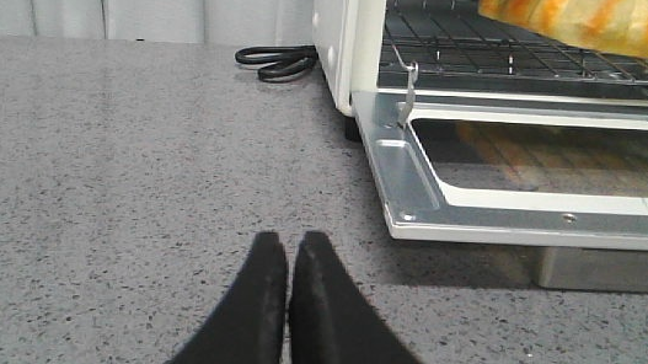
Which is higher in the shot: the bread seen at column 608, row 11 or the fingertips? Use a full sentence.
The bread seen at column 608, row 11 is higher in the shot.
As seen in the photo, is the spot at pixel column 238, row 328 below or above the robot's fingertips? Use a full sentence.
The spot at pixel column 238, row 328 appears below the robot's fingertips in the photo.
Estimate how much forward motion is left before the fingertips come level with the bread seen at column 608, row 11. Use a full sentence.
The axial distance from the jaws to the bread seen at column 608, row 11 is 29.1 cm.
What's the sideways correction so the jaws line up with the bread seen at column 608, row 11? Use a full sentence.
Relative to the jaws, the side-to-side position of the bread seen at column 608, row 11 is 20.8 cm to the right.
